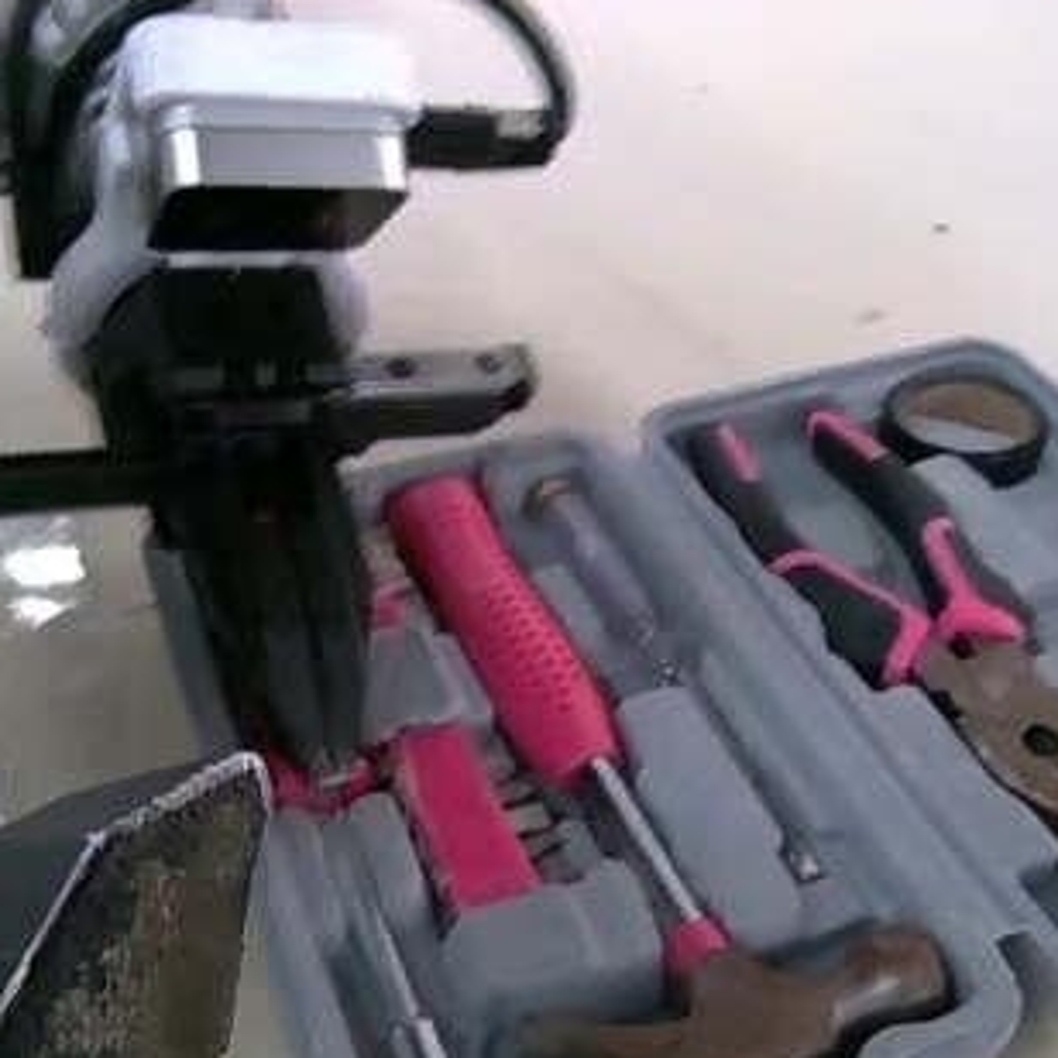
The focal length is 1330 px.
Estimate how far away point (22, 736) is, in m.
0.303
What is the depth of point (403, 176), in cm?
22.8
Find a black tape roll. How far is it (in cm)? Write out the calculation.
Location: (946, 413)
Edge pixels: (886, 397), (1043, 447)
Size in the image = √((1043 - 886)² + (447 - 397)²) = 165 px
True size ≈ 4.5 cm
Distance from the camera = focal length · true size / size in the image = 1330 · 4.5 / 165 = 36.3 cm
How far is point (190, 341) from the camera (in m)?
0.250
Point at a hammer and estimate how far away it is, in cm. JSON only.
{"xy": [760, 1032], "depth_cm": 23.1}
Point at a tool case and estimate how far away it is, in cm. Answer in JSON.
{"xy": [815, 802], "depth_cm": 27.1}
